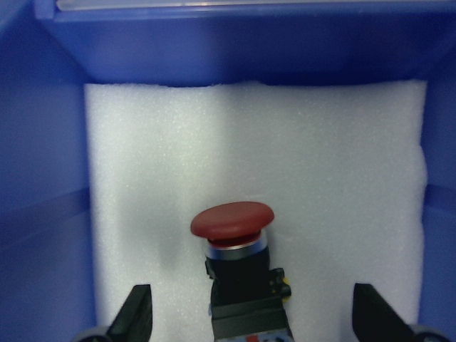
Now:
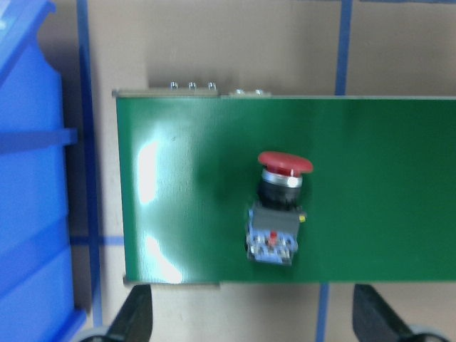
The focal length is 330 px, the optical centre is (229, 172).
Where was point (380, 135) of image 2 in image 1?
out of view
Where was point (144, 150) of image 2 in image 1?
out of view
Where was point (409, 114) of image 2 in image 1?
out of view
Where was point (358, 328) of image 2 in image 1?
on the gripper
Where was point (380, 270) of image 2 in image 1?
out of view
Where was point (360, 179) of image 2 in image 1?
out of view
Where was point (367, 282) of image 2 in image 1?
on the gripper
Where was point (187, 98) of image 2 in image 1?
out of view
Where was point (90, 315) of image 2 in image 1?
out of view
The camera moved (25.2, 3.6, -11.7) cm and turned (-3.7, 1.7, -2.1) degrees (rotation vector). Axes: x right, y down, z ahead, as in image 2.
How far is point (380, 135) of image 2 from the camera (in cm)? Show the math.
Match in image 1: out of view, so can't triangulate
Depth ≈ 25.3 cm
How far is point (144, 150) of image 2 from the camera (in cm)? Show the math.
Match in image 1: out of view, so can't triangulate
Depth ≈ 25.2 cm
